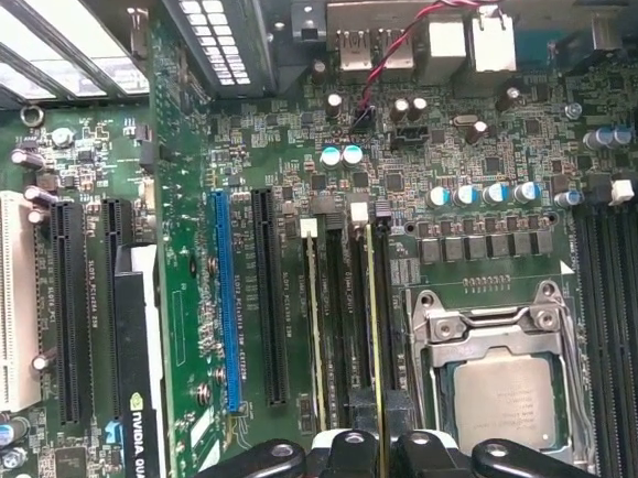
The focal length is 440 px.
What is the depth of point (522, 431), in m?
0.186
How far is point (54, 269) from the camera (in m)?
0.177
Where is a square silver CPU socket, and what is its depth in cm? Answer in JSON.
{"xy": [503, 392], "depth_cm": 18.7}
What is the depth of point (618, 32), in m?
0.182
